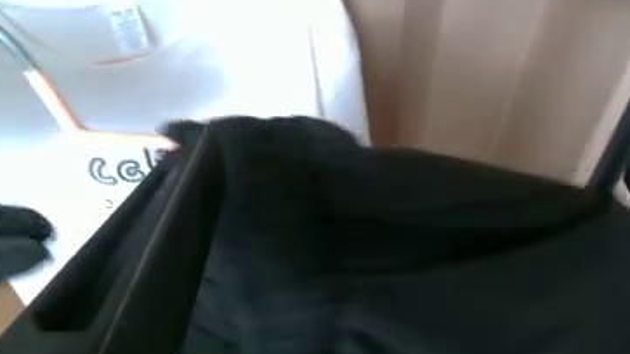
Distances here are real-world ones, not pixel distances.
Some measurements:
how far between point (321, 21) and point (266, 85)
10.2 cm

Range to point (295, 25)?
60.5 cm

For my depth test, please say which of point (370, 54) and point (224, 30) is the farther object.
point (370, 54)

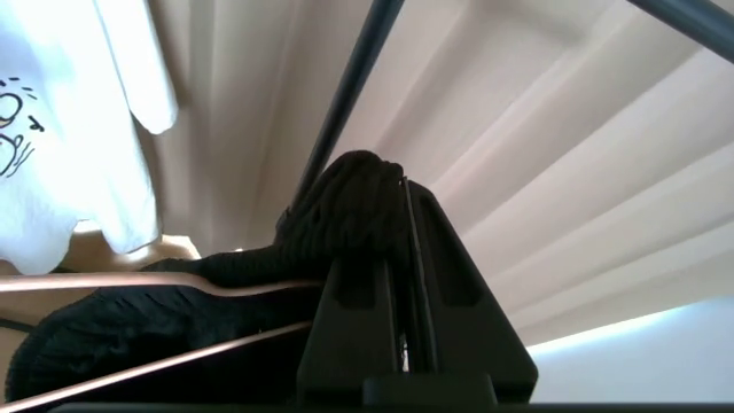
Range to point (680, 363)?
91.2 cm

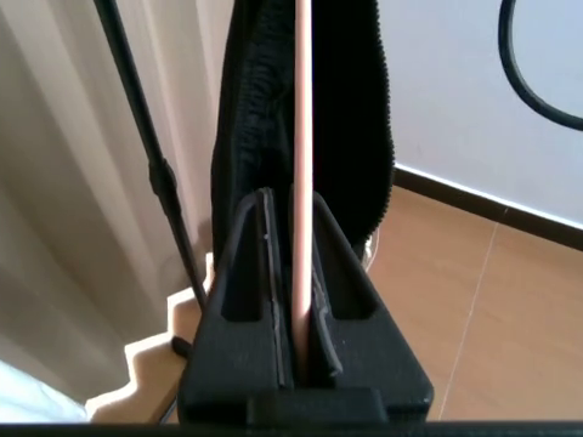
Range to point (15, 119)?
53.9 cm

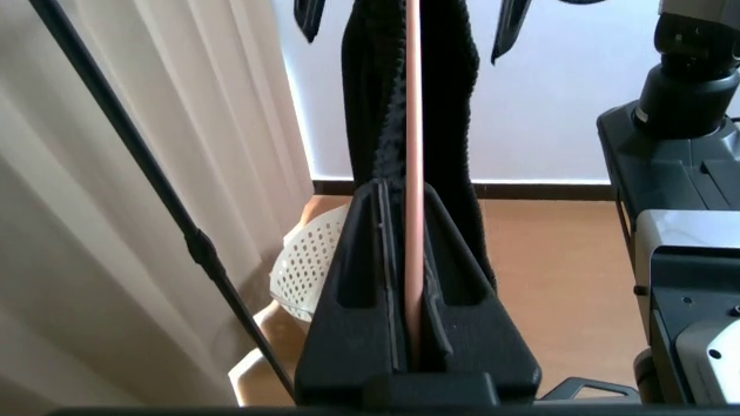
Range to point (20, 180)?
52.3 cm

